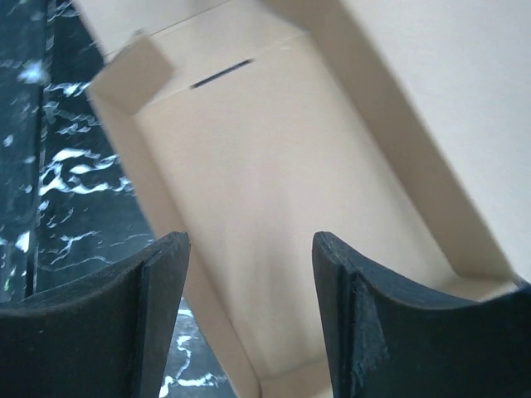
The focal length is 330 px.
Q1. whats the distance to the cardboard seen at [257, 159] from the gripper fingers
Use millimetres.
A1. Estimated at 141 millimetres.

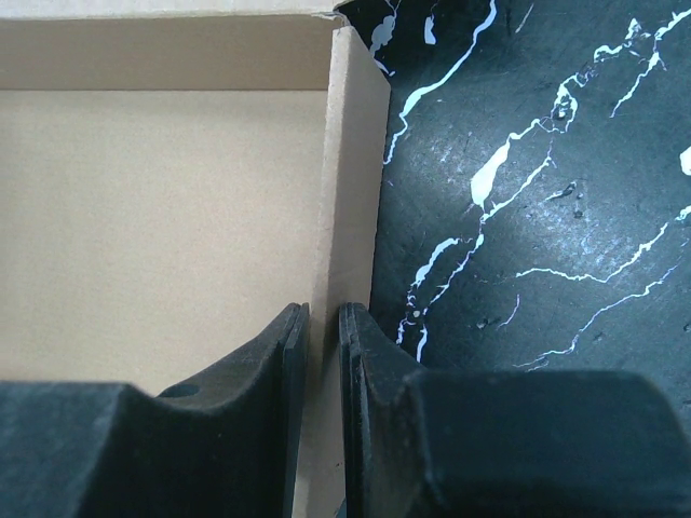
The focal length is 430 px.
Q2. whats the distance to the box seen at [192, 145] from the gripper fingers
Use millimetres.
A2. Estimated at 115 millimetres.

